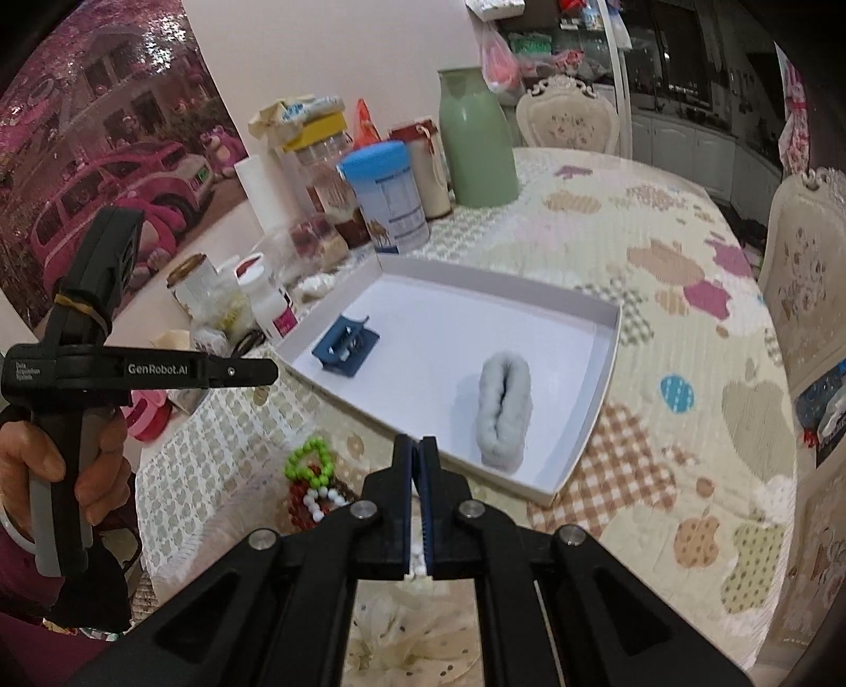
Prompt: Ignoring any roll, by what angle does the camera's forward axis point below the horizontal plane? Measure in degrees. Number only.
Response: 44

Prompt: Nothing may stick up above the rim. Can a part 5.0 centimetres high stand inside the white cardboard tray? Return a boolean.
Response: False

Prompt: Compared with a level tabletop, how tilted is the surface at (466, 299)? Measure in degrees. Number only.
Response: 2

